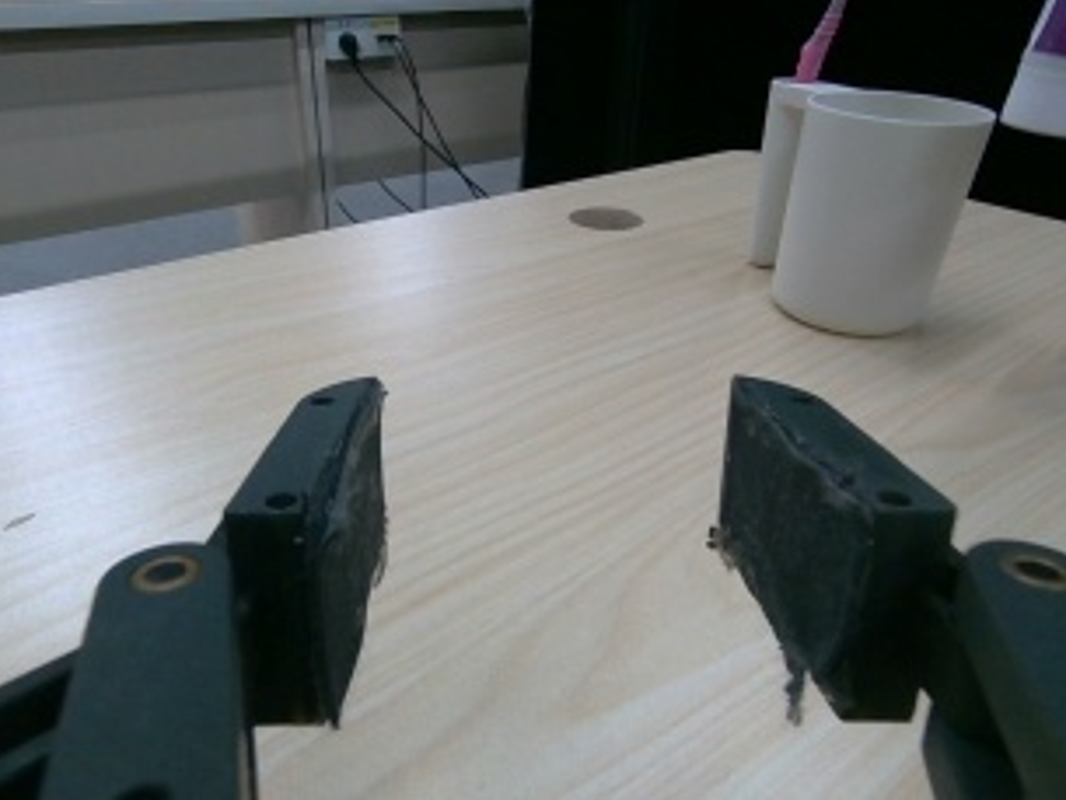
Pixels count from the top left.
1. Sweeping your eyes across from the left edge, would the white cup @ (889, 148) be seen after or before the midpoint?
After.
2. If the image were rotated by four quarter turns, would the white cup sit on the left or right?
Right.
